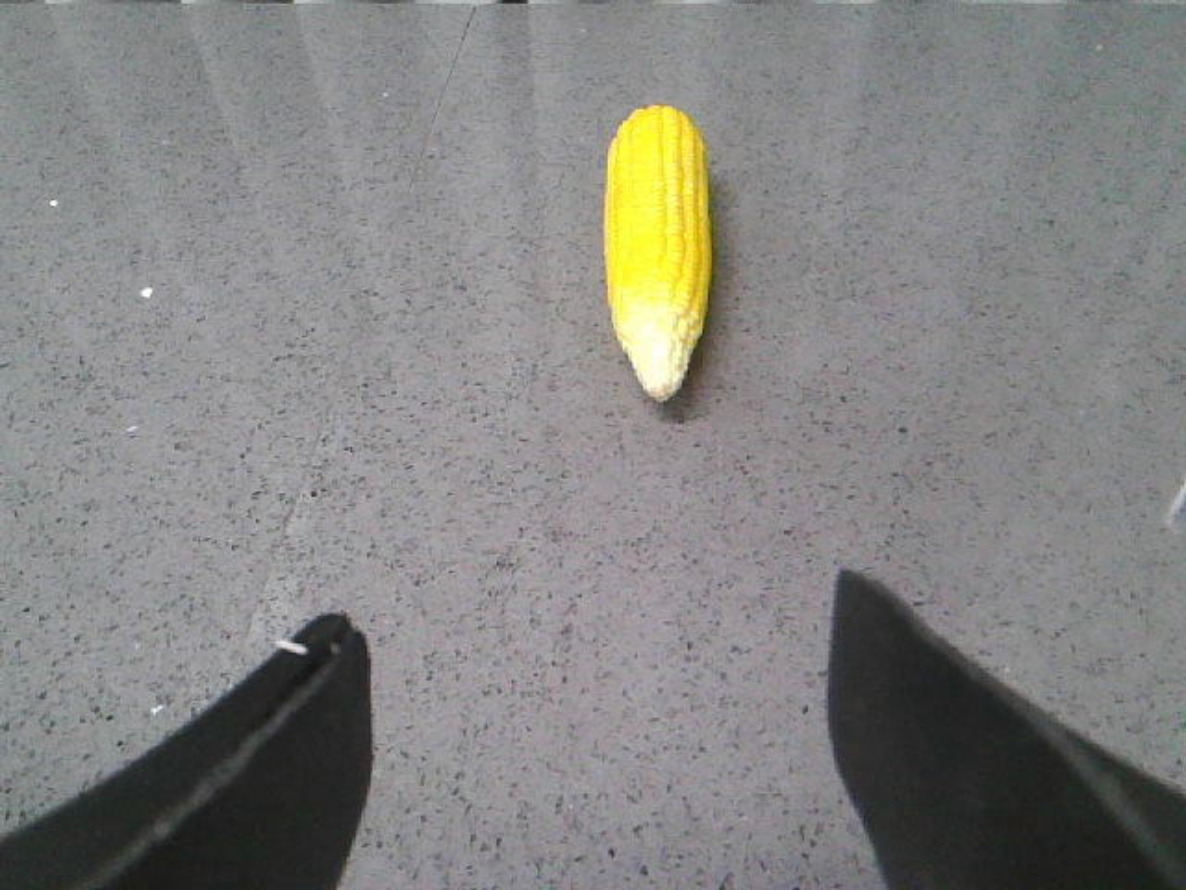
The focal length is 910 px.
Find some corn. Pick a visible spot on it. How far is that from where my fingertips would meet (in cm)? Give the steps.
Where the fingertips would meet: at (610, 674), depth ≈ 11.7 cm
Corn: at (656, 186), depth ≈ 41.0 cm
Ahead = object depth - fingertip depth = 41.0 - 11.7 = 29.3 cm
Right of the fingertips ≈ 2.8 cm
Down from the fingertips ≈ -13.8 cm
Distance = √(ahead² + right² + down²) = √(29.3² + 2.8² + (-13.8)²) = 32.5 cm
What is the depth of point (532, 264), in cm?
44.9
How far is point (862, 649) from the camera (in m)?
0.10
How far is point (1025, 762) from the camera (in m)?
0.08
